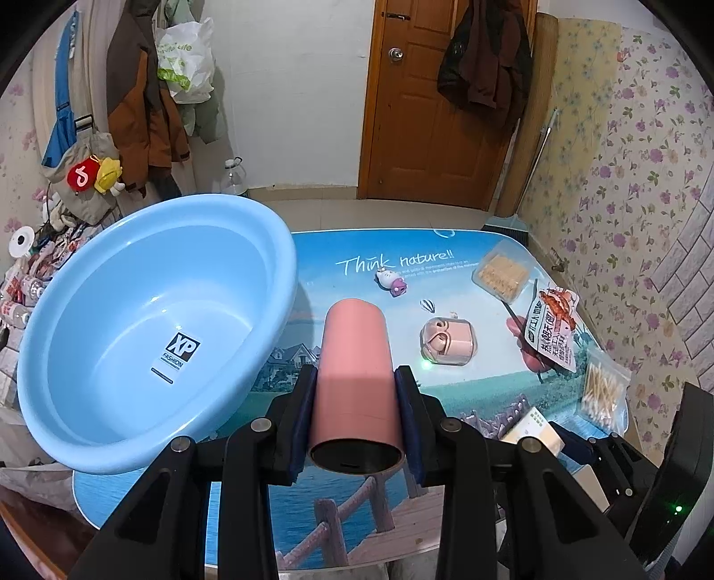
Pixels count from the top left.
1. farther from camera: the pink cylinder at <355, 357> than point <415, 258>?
Nope
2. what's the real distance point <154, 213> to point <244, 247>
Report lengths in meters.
0.125 m
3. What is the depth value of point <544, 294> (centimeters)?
30.6 cm
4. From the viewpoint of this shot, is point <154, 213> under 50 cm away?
Yep
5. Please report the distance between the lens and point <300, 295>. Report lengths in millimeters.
281 mm
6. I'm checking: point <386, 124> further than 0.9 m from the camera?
Yep
